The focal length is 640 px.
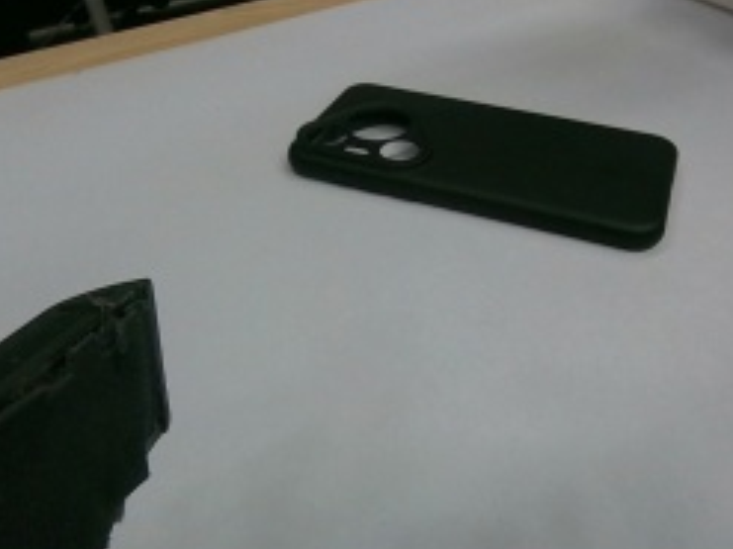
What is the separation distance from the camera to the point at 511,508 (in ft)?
0.552

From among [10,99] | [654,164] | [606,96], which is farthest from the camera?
[10,99]

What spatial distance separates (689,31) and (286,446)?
0.362 m

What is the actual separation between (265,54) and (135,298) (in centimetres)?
33.1

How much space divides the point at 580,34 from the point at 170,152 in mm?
254

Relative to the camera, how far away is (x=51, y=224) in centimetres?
27.4

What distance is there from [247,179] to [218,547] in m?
0.168

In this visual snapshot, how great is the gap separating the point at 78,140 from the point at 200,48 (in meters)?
0.111

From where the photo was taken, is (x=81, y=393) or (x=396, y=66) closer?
(x=81, y=393)

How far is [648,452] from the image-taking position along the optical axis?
178 millimetres

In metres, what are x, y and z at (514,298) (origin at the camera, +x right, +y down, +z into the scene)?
(0.053, 0.009, 0.226)

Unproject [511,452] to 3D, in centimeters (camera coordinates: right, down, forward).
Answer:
(4.2, 5.1, 18.1)

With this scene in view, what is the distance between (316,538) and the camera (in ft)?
0.547

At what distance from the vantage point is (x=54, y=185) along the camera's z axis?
29.4 cm

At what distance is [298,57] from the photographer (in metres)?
0.382

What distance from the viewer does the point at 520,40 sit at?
0.388 m

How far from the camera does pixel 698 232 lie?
9.70 inches

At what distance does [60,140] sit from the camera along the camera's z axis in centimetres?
32.3

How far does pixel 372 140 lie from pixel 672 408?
6.57 inches

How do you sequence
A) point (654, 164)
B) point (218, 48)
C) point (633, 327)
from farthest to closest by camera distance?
point (218, 48) → point (654, 164) → point (633, 327)

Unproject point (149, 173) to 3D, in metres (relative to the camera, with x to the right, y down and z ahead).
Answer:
(-0.096, -0.045, 0.298)

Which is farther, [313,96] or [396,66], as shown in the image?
[396,66]

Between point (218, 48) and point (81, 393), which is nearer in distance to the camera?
point (81, 393)
